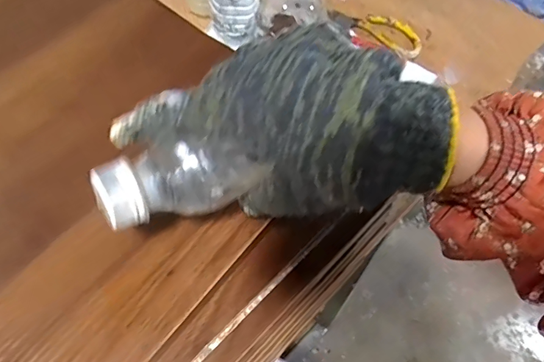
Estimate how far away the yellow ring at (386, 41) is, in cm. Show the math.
Opposite edges: (359, 18), (420, 52)
Physical size ≈ 10.4 cm
Size in pixels = √((420 − 359)² + (52 − 18)²) = 70 px
Focal length ≈ 430 px
Distance from the camera = focal length × physical size ÷ size in pixels = 430 × 10.4 ÷ 70 = 63.9 cm
